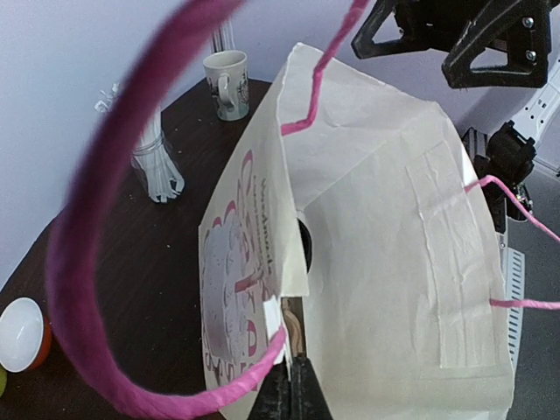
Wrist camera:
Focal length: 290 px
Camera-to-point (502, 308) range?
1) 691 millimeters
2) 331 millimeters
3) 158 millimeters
3
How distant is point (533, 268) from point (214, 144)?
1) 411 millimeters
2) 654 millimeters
2
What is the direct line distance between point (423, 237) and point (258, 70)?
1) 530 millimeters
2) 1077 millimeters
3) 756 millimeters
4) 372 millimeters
3
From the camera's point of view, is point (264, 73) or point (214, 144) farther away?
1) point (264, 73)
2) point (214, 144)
1
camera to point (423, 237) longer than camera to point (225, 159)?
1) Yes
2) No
2
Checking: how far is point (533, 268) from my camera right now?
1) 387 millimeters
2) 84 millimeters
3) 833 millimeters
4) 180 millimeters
1
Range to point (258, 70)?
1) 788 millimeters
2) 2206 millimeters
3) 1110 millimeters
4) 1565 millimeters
1
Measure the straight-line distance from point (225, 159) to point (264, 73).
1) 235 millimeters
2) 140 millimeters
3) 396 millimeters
3
